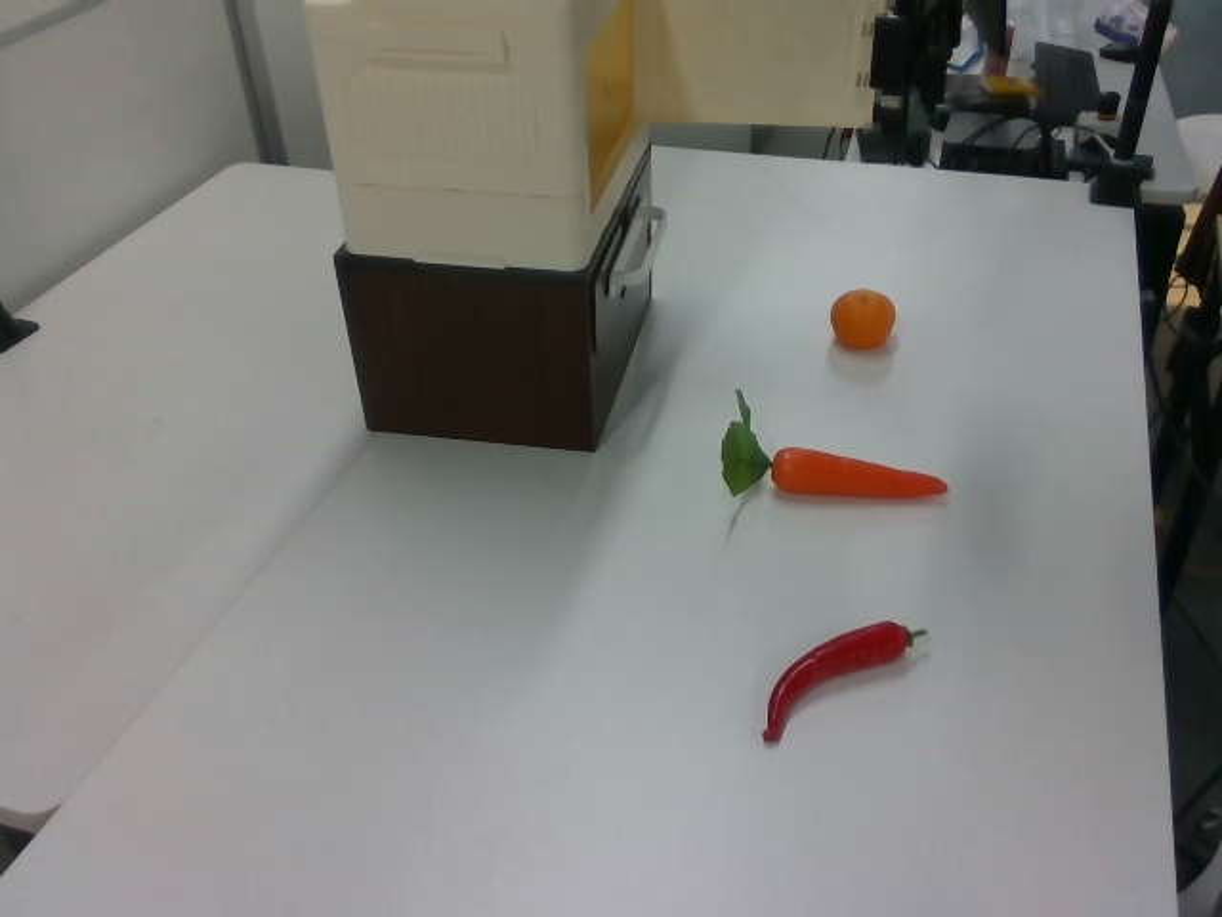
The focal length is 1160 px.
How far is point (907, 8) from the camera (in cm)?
98.6
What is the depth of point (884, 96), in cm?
101.7
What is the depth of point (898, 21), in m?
0.969
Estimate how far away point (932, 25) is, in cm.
99.9
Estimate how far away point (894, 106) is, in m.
1.017
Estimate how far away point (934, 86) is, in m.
1.091
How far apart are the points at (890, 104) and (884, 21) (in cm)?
7.3
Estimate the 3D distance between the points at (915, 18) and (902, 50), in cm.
3.6
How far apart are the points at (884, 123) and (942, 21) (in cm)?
10.0
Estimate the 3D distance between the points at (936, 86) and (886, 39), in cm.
13.5
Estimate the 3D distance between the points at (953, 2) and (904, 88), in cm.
11.8
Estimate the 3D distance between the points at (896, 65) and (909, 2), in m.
0.055
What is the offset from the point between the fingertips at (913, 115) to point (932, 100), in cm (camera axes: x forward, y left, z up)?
2.8, -2.5, 2.3
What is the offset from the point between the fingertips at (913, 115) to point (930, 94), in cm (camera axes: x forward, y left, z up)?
2.6, -2.3, 2.7
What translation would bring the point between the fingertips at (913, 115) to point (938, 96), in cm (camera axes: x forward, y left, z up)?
2.3, -2.9, 2.5
